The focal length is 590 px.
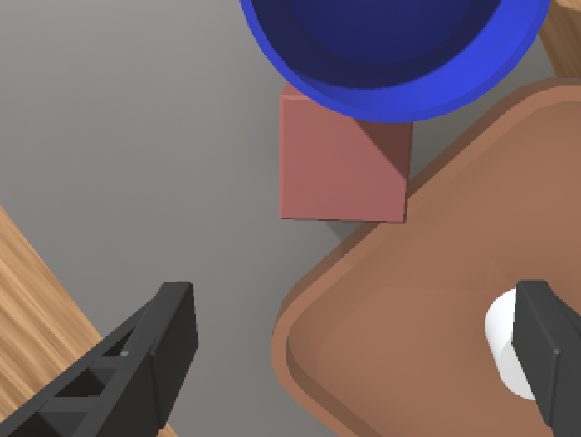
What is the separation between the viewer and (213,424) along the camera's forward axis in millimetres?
331

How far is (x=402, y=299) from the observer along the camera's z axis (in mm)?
287

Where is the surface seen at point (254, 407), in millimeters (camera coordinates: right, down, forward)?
(-17, 97, 325)

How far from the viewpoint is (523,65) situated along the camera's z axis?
0.24 m

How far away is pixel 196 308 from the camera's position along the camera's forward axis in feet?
0.99

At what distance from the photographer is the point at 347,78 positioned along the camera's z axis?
201 mm

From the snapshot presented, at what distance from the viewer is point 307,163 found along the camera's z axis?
22.2 centimetres

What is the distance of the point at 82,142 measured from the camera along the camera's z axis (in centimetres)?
27.3

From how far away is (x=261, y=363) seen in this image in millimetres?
313

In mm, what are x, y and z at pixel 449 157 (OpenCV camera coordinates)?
(68, -26, 247)

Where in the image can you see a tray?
(470,250)

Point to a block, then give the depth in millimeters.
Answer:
(341, 165), 220 millimeters
